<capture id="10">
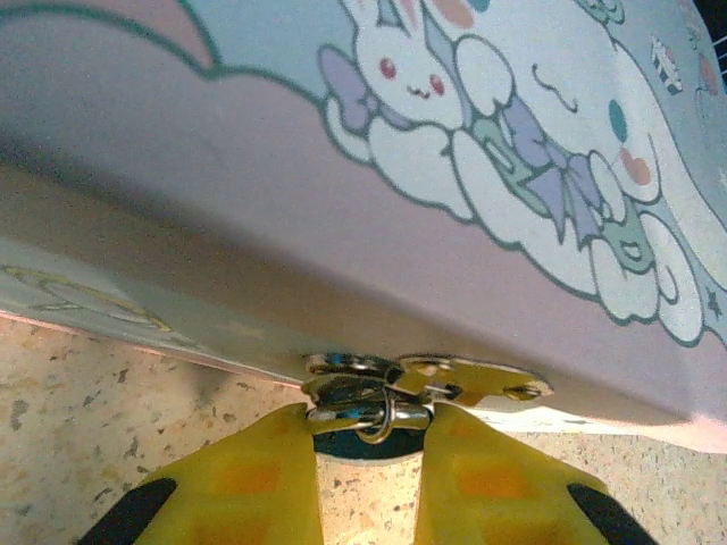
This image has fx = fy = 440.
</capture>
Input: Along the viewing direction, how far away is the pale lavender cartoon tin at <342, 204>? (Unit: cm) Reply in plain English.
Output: Measured from the camera, the pale lavender cartoon tin at <342, 204> is 3.8 cm away.
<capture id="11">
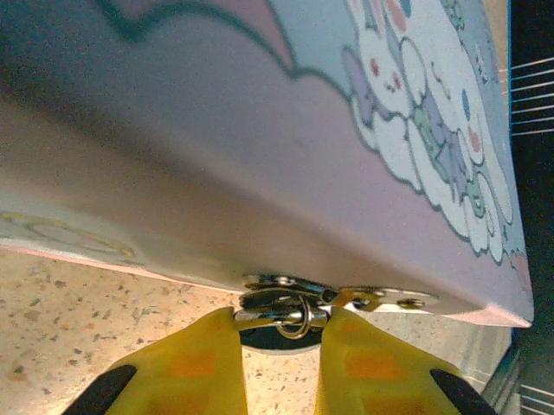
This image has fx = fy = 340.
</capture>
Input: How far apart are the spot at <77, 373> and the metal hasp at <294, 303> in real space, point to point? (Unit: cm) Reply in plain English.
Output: The actual distance between the spot at <77, 373> and the metal hasp at <294, 303> is close to 7.3 cm.
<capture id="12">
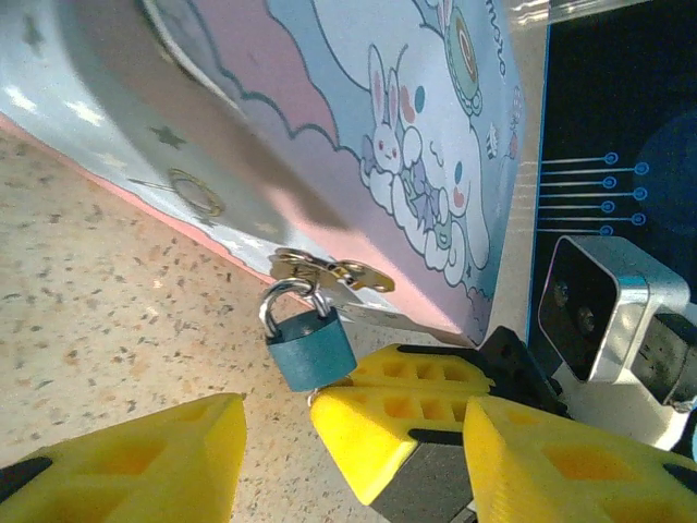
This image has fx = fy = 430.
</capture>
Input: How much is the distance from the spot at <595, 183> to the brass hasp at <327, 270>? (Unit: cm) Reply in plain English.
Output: The real-world distance between the spot at <595, 183> and the brass hasp at <327, 270> is approximately 66.2 cm.
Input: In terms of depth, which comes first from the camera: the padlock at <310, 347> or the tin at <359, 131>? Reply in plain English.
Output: The nearer to the camera, of the padlock at <310, 347> and the tin at <359, 131>, is the tin.
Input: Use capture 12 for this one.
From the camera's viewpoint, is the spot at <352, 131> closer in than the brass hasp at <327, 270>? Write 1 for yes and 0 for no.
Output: 1
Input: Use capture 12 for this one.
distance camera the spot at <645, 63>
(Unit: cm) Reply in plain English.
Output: The distance between the lens and the spot at <645, 63> is 62.2 cm.
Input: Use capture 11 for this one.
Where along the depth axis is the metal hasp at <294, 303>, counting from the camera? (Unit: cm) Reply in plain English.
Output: The picture puts the metal hasp at <294, 303> at a depth of 7.8 cm.
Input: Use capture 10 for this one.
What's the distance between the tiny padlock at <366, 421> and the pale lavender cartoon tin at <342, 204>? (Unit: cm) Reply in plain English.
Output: The straight-line distance between the tiny padlock at <366, 421> and the pale lavender cartoon tin at <342, 204> is 4.6 cm.
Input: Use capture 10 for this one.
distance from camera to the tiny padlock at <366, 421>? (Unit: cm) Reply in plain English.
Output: The tiny padlock at <366, 421> is at a depth of 7.2 cm.
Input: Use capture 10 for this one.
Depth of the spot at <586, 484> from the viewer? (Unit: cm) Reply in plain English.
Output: The spot at <586, 484> lies at roughly 6.2 cm from the camera.
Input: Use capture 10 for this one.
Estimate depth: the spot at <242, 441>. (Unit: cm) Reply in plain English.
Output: The range from the camera to the spot at <242, 441> is 7.3 cm.
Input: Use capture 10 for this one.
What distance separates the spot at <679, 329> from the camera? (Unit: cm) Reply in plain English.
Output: The distance between the lens and the spot at <679, 329> is 6.8 cm.
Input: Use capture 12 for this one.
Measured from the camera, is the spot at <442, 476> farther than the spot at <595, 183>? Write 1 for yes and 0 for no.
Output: 0
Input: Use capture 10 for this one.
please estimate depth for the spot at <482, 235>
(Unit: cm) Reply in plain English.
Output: The distance between the lens and the spot at <482, 235> is 4.6 cm.
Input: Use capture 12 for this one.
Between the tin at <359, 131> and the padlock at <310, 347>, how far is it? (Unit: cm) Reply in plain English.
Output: The distance separating the padlock at <310, 347> and the tin at <359, 131> is roughly 6.9 cm.
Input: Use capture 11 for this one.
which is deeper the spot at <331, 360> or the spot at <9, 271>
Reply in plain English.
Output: Of the spot at <331, 360> and the spot at <9, 271>, the more distant from the viewpoint is the spot at <9, 271>.
